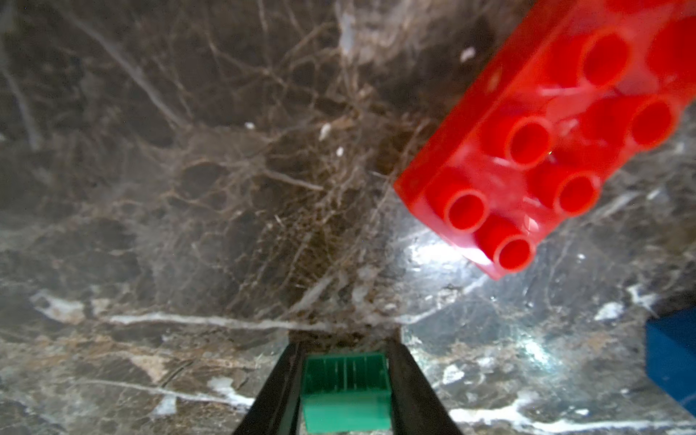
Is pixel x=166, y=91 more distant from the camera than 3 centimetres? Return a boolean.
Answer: True
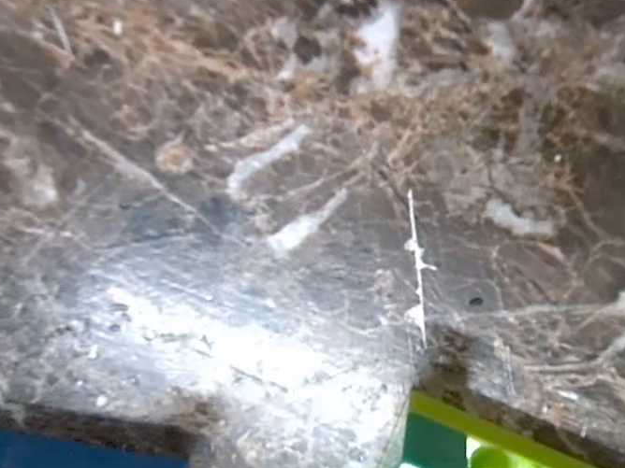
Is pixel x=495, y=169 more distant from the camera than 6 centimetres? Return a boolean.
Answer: True
